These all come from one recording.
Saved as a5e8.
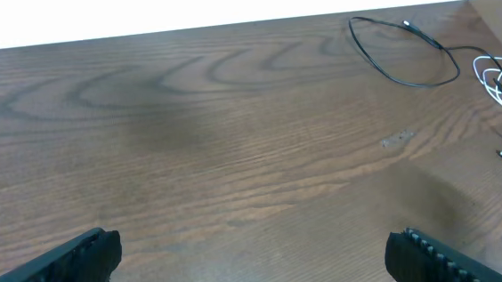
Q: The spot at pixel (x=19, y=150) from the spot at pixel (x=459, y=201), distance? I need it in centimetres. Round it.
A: 69 centimeters
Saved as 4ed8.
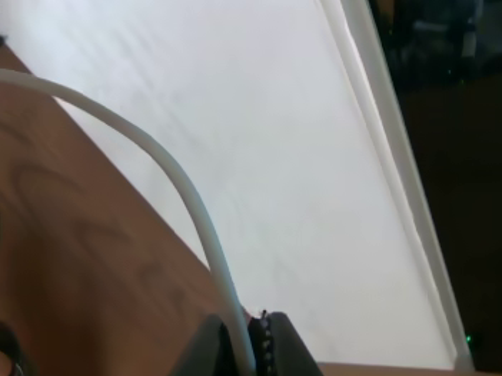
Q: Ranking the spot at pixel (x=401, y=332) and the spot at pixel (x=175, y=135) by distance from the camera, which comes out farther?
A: the spot at pixel (x=401, y=332)
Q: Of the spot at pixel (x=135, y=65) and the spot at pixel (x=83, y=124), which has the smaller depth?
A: the spot at pixel (x=135, y=65)
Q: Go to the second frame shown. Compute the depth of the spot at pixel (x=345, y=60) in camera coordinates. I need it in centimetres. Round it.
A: 44 centimeters
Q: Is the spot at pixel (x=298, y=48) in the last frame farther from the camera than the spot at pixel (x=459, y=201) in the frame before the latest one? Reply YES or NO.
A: NO
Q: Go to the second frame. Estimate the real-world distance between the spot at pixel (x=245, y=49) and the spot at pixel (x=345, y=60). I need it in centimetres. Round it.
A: 10 centimeters
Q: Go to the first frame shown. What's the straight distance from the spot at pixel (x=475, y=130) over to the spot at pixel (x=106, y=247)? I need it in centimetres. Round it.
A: 72 centimeters
